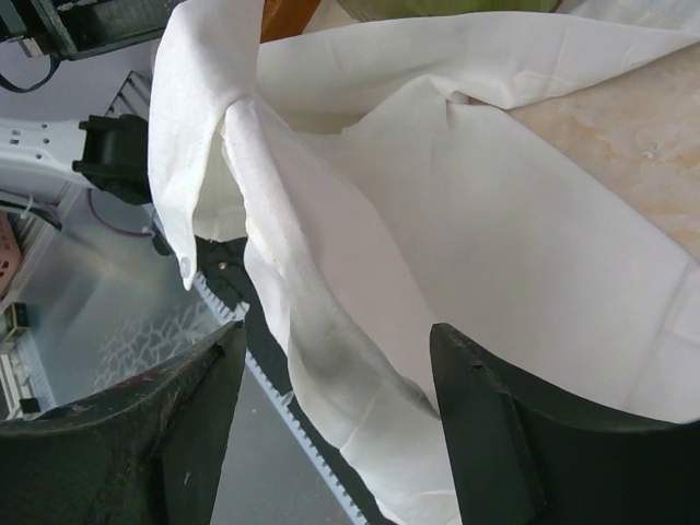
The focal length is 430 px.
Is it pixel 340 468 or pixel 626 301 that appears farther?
pixel 340 468

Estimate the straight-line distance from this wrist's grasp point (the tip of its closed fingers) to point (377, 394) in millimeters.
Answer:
28

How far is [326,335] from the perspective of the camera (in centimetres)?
14.0

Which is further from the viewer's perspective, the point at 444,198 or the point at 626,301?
the point at 444,198

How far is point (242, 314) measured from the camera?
0.505 metres

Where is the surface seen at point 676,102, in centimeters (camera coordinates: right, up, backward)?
(24.6, 12.3, -31.9)

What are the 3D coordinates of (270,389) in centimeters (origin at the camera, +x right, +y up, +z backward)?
(-8.6, -13.5, -46.7)

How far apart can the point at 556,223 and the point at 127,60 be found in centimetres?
73.1

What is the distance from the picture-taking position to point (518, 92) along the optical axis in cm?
36.3

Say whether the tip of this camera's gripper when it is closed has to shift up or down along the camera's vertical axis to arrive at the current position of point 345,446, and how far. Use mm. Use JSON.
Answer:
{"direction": "down", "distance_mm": 49}

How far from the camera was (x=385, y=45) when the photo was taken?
0.351 meters

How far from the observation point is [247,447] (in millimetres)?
471

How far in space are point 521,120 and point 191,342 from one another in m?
0.450

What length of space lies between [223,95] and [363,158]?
260 mm

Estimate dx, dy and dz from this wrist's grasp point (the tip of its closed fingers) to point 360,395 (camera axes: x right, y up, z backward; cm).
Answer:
(0.7, -2.5, -0.2)

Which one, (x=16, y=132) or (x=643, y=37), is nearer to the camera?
(x=643, y=37)

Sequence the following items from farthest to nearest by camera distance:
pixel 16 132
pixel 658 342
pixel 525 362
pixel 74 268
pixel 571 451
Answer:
pixel 74 268 → pixel 16 132 → pixel 525 362 → pixel 658 342 → pixel 571 451

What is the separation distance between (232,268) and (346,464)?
0.261 meters

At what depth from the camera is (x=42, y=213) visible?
0.757 m

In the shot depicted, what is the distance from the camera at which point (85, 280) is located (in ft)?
2.271

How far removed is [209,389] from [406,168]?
1.101ft

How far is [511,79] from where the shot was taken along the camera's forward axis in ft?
1.168

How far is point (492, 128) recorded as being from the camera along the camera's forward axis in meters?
0.382

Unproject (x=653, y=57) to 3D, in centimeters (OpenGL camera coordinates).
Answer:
(23.3, 16.0, -32.4)

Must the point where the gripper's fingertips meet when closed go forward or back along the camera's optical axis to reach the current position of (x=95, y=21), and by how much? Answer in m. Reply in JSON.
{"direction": "forward", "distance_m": 0.074}

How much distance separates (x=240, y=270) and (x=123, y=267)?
0.809ft

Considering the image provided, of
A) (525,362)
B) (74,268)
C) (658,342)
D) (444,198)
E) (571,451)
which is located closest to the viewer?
(571,451)
